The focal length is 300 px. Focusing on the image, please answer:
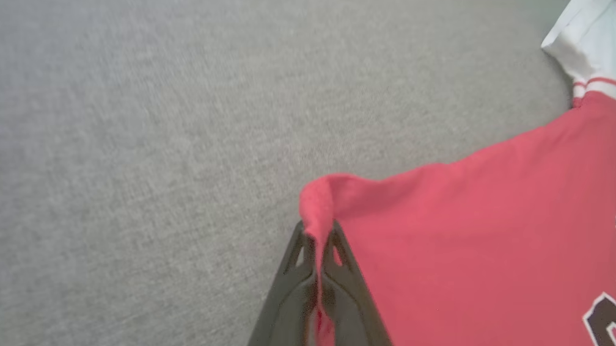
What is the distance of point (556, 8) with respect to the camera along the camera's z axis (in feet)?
1.081

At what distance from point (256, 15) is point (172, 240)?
0.426 ft

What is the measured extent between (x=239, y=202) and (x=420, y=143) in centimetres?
10.1

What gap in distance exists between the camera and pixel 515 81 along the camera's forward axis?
0.217 metres

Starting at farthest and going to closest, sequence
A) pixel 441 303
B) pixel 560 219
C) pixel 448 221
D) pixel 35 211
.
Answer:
pixel 560 219 → pixel 448 221 → pixel 441 303 → pixel 35 211

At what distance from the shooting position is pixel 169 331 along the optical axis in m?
0.094

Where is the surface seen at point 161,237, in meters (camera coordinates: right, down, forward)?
(-0.052, 0.023, 0.106)

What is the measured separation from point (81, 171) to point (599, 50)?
0.357m

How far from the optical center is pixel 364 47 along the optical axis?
18.3cm

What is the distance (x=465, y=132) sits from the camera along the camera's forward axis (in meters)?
0.175

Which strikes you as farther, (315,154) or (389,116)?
(389,116)

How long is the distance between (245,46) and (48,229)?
116 millimetres

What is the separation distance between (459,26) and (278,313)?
0.248m

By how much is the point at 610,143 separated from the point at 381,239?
21.4cm

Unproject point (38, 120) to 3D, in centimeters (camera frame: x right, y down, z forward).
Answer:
(-10.0, -2.0, 11.2)

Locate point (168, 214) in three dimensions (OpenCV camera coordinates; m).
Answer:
(-0.051, 0.015, 0.110)

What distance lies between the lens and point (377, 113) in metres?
0.161

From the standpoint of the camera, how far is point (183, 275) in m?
0.102

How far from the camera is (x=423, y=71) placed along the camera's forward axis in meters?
0.189

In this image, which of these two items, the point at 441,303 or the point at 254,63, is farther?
the point at 254,63

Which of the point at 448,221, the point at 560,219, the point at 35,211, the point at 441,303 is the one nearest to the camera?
the point at 35,211

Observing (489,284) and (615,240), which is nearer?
(489,284)

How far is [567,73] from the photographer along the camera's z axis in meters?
0.250
